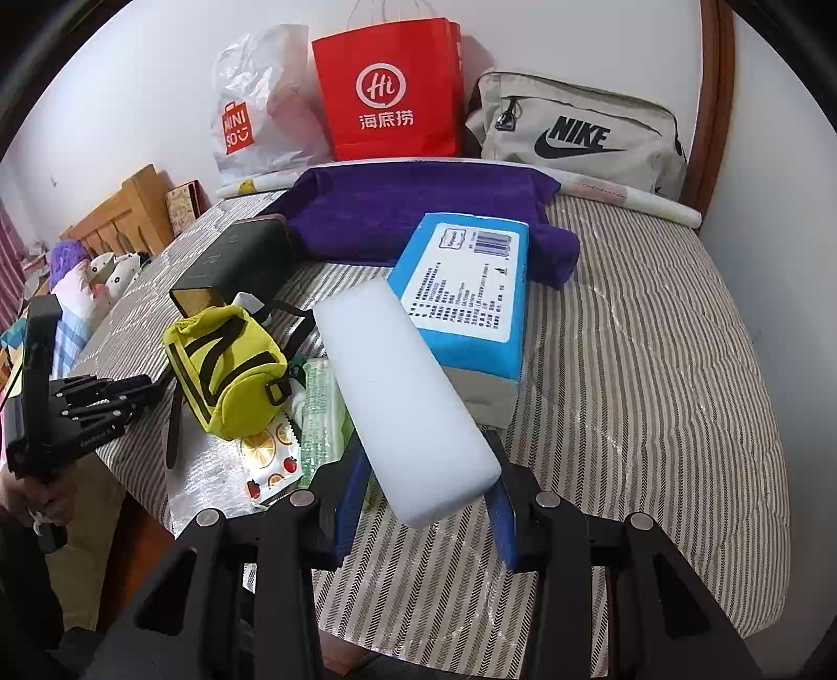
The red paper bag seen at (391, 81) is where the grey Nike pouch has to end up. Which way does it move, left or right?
left
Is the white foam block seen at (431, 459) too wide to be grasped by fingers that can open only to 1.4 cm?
yes
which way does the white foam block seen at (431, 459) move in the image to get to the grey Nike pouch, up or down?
up
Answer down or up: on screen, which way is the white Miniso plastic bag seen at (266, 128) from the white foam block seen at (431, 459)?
up
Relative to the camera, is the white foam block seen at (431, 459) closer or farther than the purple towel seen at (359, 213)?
closer
